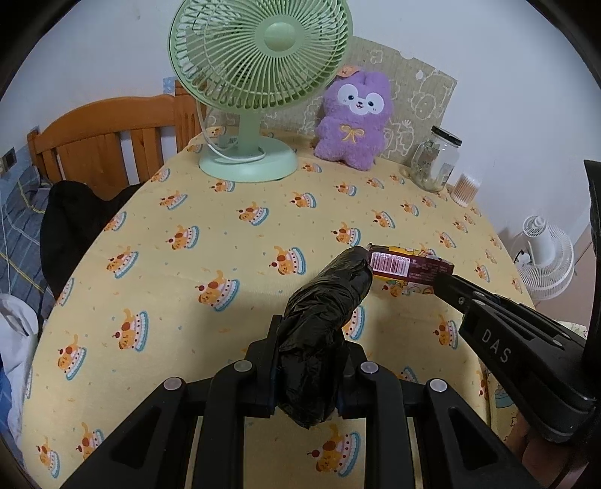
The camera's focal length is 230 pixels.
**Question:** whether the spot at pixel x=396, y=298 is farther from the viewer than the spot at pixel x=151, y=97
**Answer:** nope

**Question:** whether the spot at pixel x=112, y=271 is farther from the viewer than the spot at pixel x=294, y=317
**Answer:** yep

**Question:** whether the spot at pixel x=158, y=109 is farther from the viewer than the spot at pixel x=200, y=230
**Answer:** yep

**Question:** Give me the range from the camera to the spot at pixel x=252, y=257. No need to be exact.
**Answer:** It's about 228 millimeters away.

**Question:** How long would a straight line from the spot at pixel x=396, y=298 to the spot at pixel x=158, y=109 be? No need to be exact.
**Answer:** I get 630 millimeters.

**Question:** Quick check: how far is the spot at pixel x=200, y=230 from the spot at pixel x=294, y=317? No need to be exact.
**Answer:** Estimated: 190 millimeters.

